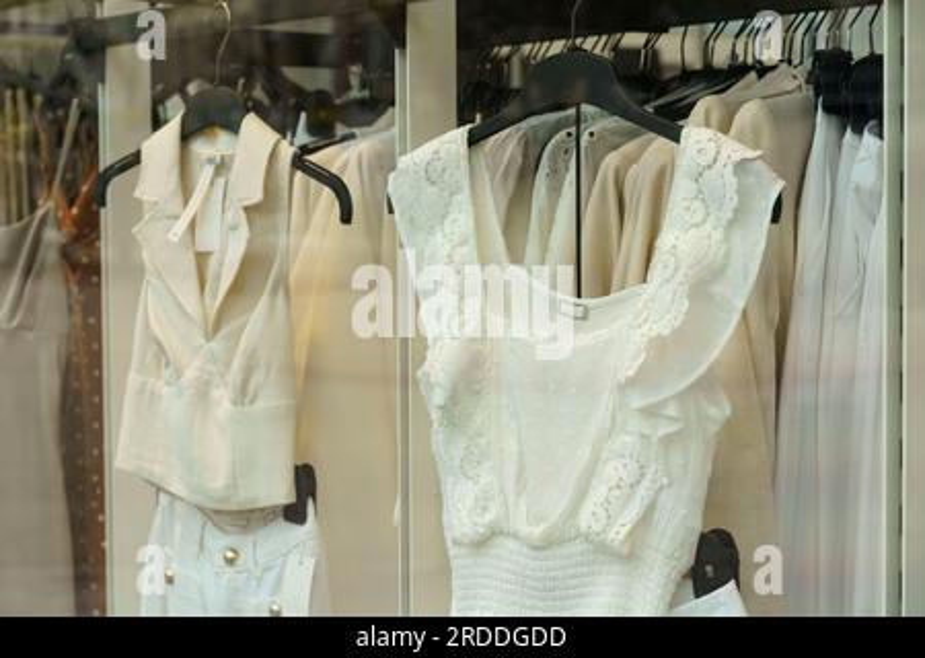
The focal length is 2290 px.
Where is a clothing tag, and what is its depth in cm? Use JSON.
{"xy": [194, 200], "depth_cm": 281.4}
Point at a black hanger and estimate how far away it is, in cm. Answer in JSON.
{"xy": [572, 91], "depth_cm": 256.0}
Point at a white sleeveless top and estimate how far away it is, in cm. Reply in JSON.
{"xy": [586, 412], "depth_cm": 255.7}
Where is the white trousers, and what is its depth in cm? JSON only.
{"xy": [229, 564], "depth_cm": 283.5}
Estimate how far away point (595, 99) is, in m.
2.551
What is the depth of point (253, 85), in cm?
281.1
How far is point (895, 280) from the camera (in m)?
2.551
